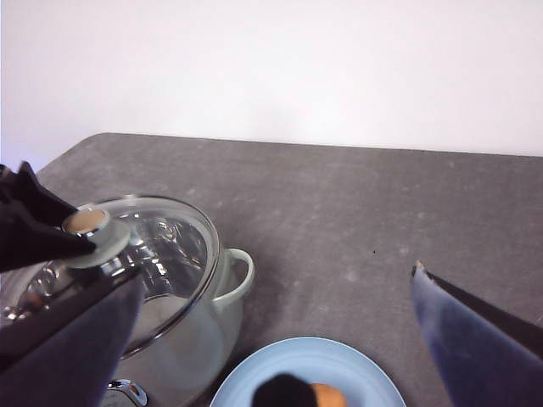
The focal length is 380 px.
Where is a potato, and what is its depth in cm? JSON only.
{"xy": [327, 395], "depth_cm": 35.4}
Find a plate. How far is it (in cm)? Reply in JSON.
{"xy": [255, 381], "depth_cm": 41.8}
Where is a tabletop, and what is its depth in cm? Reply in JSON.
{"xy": [357, 220], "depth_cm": 61.4}
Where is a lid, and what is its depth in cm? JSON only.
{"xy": [160, 255], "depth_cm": 50.3}
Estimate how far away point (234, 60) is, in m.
0.758
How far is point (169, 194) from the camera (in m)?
0.739
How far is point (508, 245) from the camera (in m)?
0.530
